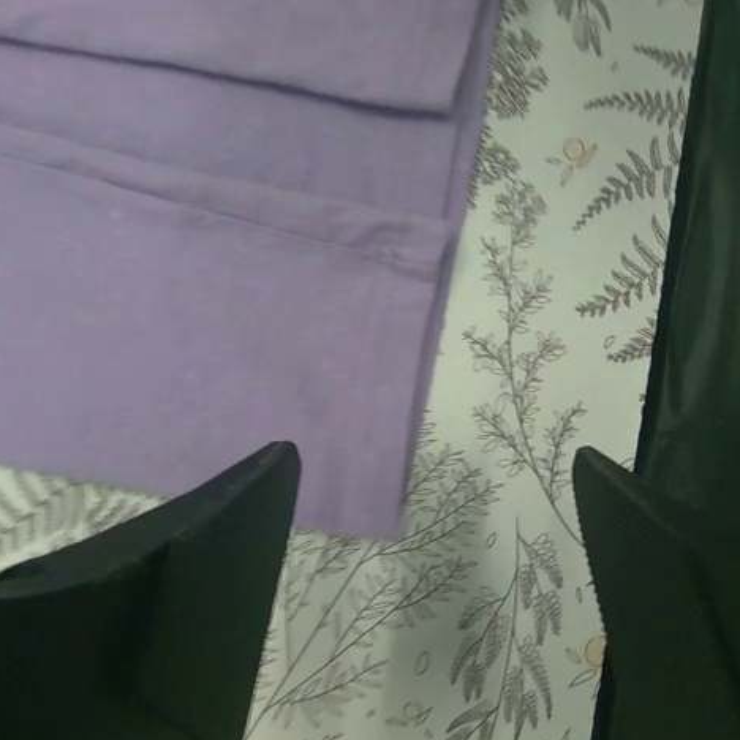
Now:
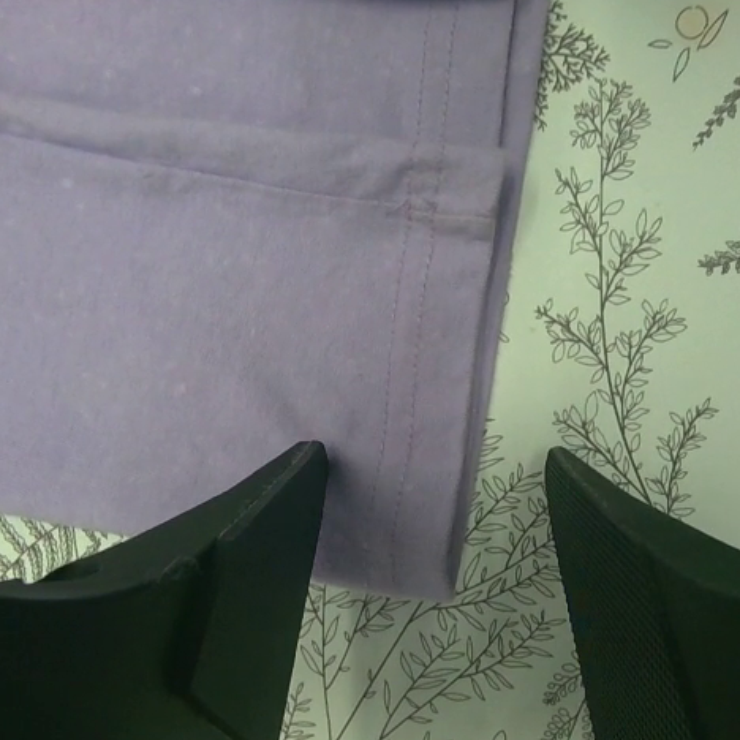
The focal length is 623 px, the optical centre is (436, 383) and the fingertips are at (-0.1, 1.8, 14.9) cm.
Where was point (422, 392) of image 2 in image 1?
[380, 386]
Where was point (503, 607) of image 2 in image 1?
[431, 553]
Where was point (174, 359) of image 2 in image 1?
[188, 352]
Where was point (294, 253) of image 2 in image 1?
[291, 280]
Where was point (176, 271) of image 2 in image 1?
[197, 286]
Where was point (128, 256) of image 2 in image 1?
[160, 272]
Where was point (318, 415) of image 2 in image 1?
[299, 398]
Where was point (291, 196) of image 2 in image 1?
[293, 239]
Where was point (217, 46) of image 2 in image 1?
[242, 126]
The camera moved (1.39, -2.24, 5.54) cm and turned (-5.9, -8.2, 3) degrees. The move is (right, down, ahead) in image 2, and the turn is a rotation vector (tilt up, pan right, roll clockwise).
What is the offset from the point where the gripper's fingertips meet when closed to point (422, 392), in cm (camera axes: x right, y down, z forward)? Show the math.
Same point in image 1: (380, 386)
Lens distortion: small
With the camera's turn undone = (380, 386) rotated by (5.9, 8.2, -3) degrees = (468, 322)
Parallax in y = 322 - 392 = -70 px
Pixels from centre = 322 - 383 = -61 px
Depth = (focal length * move down - pixels from centre * move ahead) / parallax = (623 * (-2.24) - (-61) * 5.54) / (-70) = (-1395.52 - (-337.94)) / (-70) = -1057.58 / (-70) = 15.1 cm
Right of the camera = (x - centre x) * depth / focal length = (422 - 436) * 15.1 / 623 = -0.3 cm
Down from the camera = (y - centre y) * depth / focal length = (392 - 383) * 15.1 / 623 = 0.2 cm
From the fingertips = (right, down, depth) - fingertips = (-0.3, 0.2, 15.1) - (-0.1, 1.8, 14.9) = (-0.2, -1.6, 0.2) cm
Is that point where the fingertips would close? maybe
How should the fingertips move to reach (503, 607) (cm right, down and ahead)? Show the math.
Same point in image 1: (431, 553)
Lens distortion: small
With the camera's turn undone = (431, 553) rotated by (5.9, 8.2, -3) degrees = (527, 485)
Parallax in y = 485 - 607 = -122 px
Pixels from centre = 485 - 383 = 102 px
Depth = (focal length * move down - pixels from centre * move ahead) / parallax = (623 * (-2.24) - 102 * 5.54) / (-122) = (-1395.52 - 565.08) / (-122) = -1960.6 / (-122) = 16.1 cm
Right of the camera = (x - centre x) * depth / focal length = (503 - 436) * 16.1 / 623 = 1.7 cm
Down from the camera = (y - centre y) * depth / focal length = (607 - 383) * 16.1 / 623 = 5.8 cm
From the fingertips = (right, down, depth) - fingertips = (1.7, 5.8, 16.1) - (-0.1, 1.8, 14.9) = (1.8, 4.0, 1.2) cm
Is that point where the fingertips would close? no
